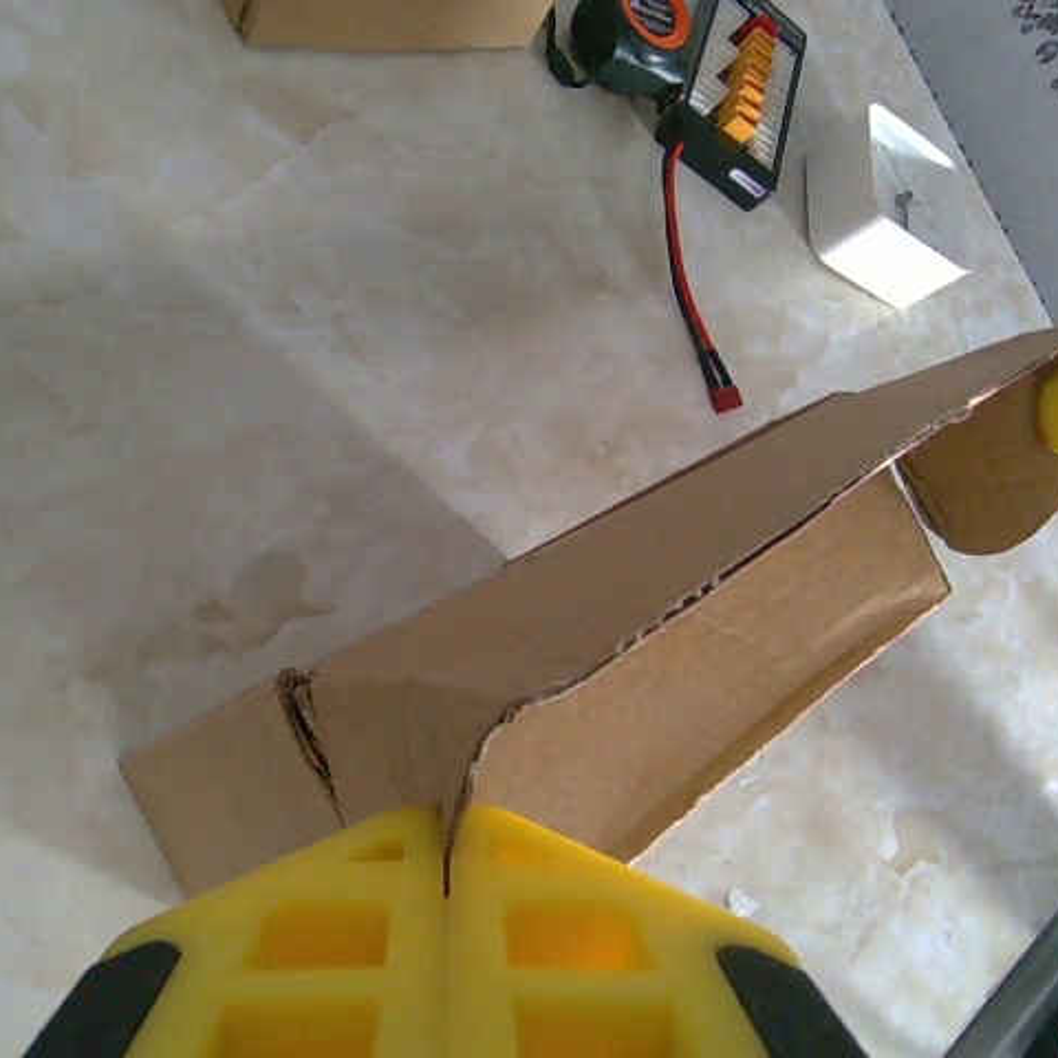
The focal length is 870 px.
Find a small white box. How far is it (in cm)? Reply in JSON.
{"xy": [882, 188], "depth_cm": 45.6}
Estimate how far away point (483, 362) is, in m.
0.348
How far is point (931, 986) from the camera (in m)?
0.361
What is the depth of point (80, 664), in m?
0.248
